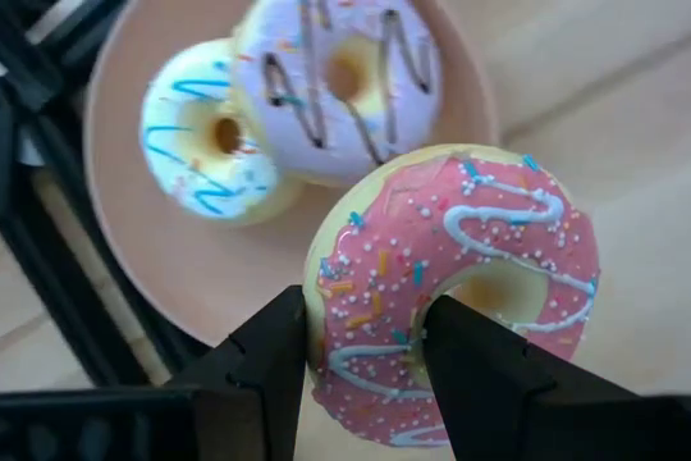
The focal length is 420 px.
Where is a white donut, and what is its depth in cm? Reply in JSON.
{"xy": [215, 172], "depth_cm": 18.6}
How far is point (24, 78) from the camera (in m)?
0.20
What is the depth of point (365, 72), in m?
0.16
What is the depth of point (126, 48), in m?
0.20
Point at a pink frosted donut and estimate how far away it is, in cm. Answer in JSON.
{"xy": [460, 223], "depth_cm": 8.8}
